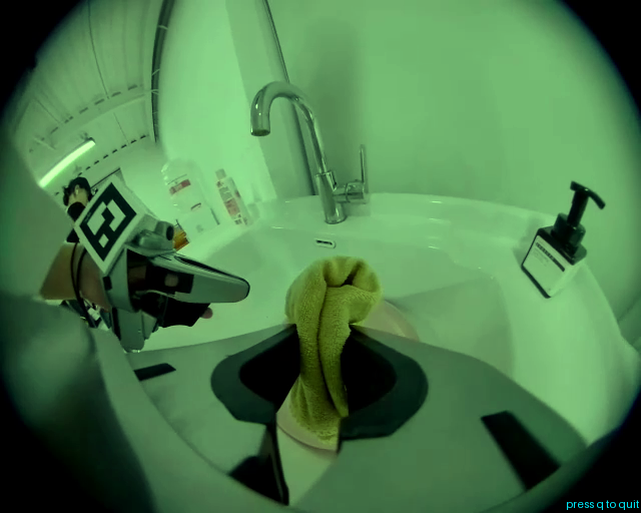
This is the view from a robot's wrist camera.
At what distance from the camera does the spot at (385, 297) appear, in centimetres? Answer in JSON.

{"answer_cm": 26}

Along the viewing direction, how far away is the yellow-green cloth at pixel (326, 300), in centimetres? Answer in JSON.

{"answer_cm": 10}

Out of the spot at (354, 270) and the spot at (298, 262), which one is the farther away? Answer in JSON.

{"answer": "spot at (298, 262)"}

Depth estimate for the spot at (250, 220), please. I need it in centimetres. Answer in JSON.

{"answer_cm": 51}

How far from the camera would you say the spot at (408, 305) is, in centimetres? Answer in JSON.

{"answer_cm": 23}

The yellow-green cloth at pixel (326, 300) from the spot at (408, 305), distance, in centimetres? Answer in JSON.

{"answer_cm": 21}

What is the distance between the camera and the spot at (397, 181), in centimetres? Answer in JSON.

{"answer_cm": 37}

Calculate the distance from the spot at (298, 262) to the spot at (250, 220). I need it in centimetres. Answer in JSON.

{"answer_cm": 27}

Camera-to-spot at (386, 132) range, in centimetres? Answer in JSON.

{"answer_cm": 31}

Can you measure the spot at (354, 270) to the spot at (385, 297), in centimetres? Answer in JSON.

{"answer_cm": 19}

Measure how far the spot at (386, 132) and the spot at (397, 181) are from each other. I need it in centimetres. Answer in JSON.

{"answer_cm": 13}

